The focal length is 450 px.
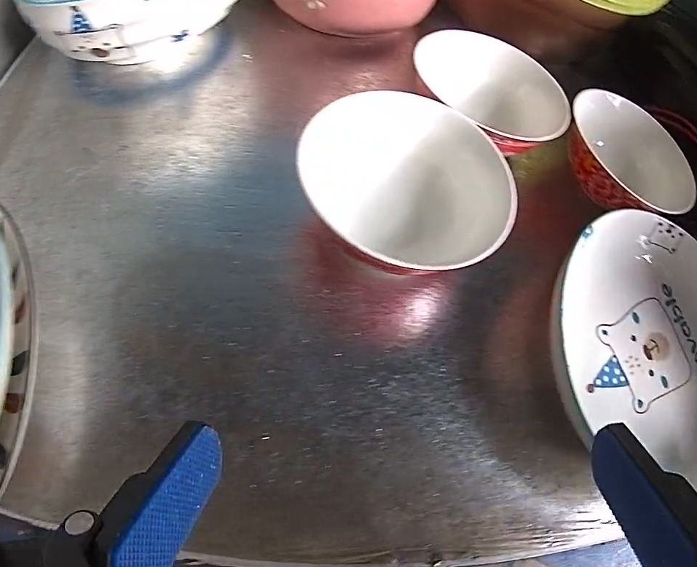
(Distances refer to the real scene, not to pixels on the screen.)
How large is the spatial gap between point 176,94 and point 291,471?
0.815 feet

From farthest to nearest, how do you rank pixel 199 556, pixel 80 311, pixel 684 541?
pixel 80 311 → pixel 199 556 → pixel 684 541

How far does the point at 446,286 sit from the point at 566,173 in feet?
0.490

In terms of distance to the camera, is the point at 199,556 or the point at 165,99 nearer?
the point at 199,556

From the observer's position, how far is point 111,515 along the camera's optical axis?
0.228 feet

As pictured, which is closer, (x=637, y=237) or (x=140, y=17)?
(x=140, y=17)

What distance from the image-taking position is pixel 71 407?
0.182 meters

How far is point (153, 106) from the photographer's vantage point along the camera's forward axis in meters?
0.267

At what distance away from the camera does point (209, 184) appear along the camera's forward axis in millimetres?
246

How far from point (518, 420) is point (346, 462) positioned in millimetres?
92

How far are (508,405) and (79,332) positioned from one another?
8.83 inches

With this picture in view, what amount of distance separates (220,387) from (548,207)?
23.3 centimetres

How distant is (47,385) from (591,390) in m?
0.286

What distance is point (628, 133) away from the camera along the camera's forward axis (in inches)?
11.15

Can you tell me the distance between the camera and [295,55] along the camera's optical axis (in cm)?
30.9

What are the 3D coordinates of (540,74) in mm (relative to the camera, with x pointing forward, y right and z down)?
(275, 133, -152)

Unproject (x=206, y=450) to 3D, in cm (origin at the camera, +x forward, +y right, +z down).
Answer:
(10.4, -3.7, 4.1)

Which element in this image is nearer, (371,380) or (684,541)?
(684,541)

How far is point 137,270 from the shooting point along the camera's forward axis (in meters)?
0.217

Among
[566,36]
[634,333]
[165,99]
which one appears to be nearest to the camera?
[634,333]

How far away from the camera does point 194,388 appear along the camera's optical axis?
19.7 centimetres

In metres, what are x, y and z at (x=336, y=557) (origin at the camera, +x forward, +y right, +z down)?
(0.173, -0.009, 0.121)

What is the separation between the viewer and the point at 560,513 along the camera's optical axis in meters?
0.191
